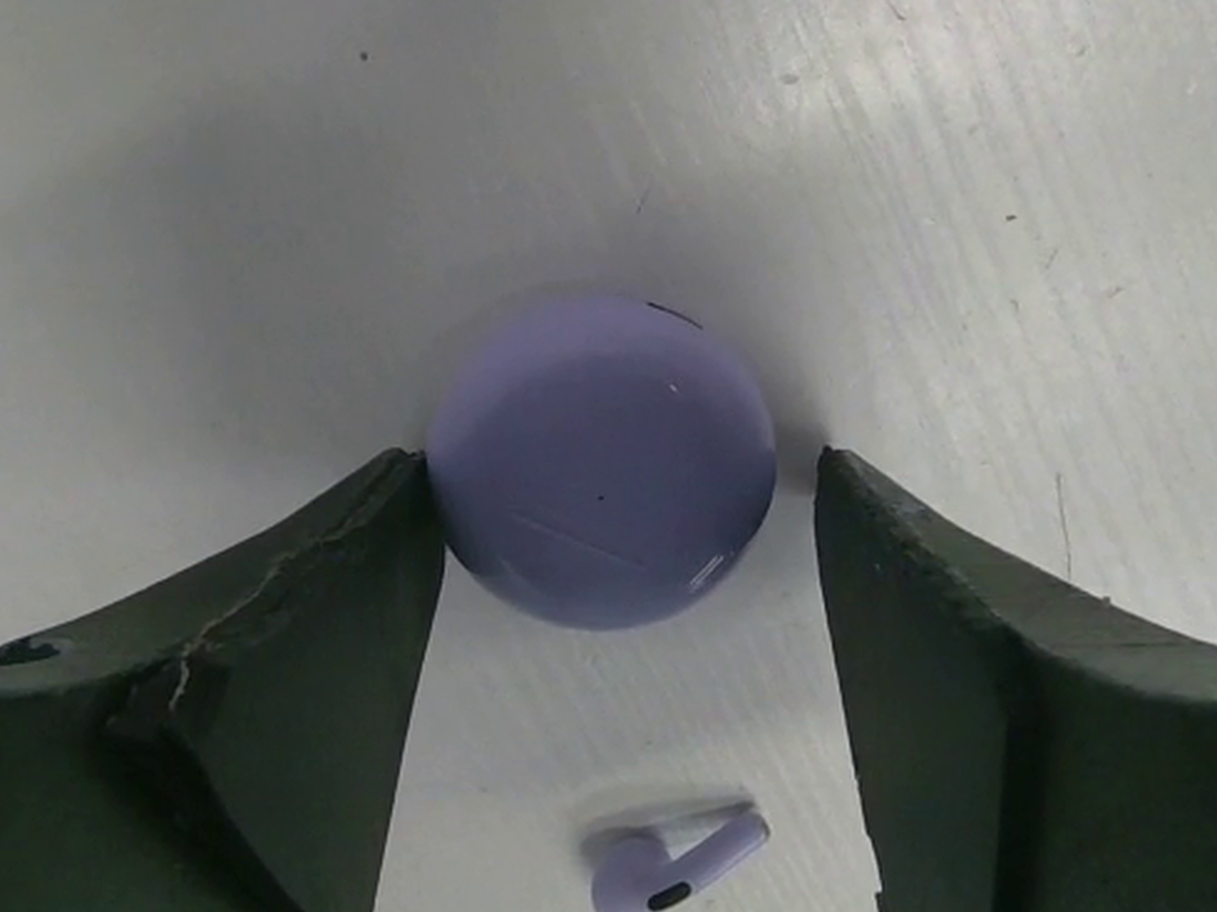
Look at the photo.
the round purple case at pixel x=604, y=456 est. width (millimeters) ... 47
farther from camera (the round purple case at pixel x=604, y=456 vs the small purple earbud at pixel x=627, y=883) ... small purple earbud
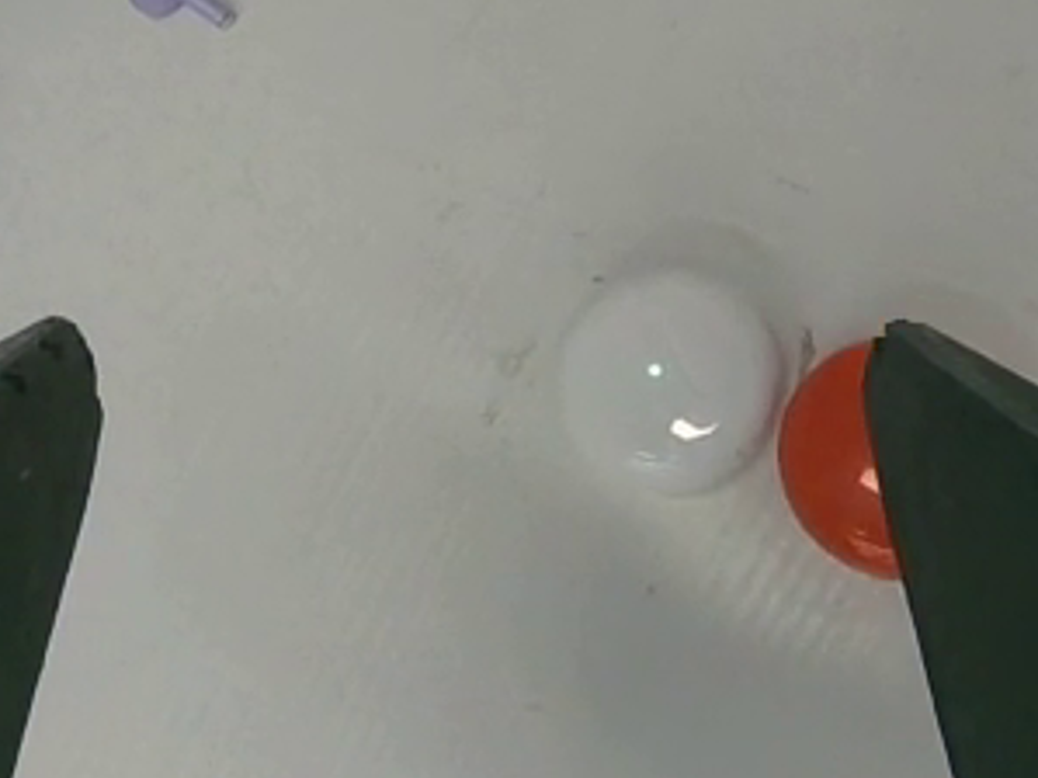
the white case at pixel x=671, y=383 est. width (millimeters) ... 50
